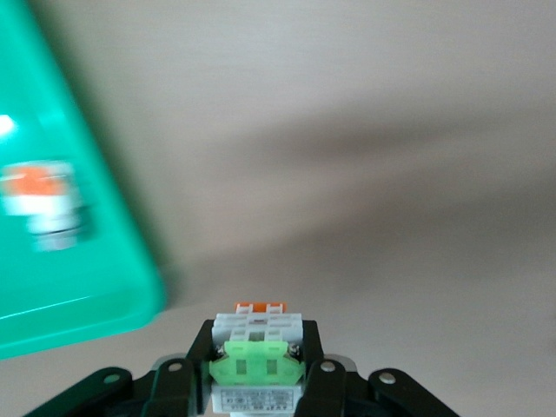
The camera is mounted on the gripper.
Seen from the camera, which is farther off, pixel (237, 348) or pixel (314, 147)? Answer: pixel (314, 147)
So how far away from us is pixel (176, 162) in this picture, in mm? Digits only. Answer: 242
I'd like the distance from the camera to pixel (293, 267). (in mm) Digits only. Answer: 266
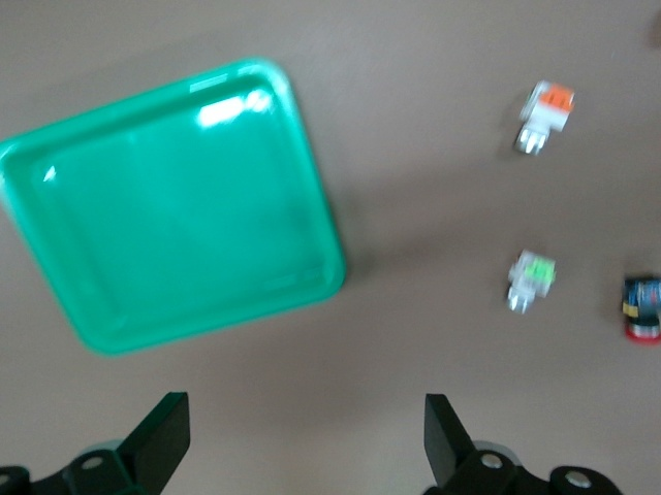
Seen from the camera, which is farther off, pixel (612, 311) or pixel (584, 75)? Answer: pixel (612, 311)
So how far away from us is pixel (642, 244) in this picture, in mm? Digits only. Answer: 464
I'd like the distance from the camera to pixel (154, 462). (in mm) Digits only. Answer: 121
